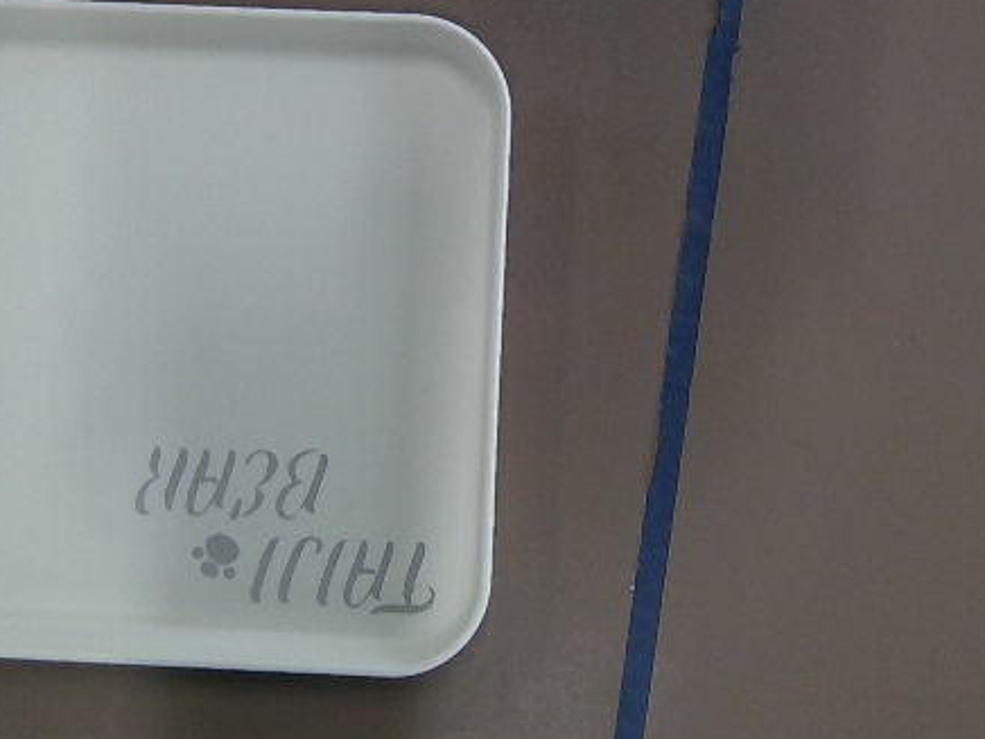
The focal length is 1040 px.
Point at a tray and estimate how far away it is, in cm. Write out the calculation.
Location: (154, 270)
Endpoints: (134, 663), (160, 8)
Apparent span = √((160 - 134)² + (663 - 8)²) = 656 px
Actual span ≈ 22.5 cm
Distance = focal length × actual span / apparent span = 1040 × 22.5 / 656 = 35.7 cm
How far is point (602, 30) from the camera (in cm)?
36.2
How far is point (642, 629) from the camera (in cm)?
36.3
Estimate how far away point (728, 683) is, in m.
0.363
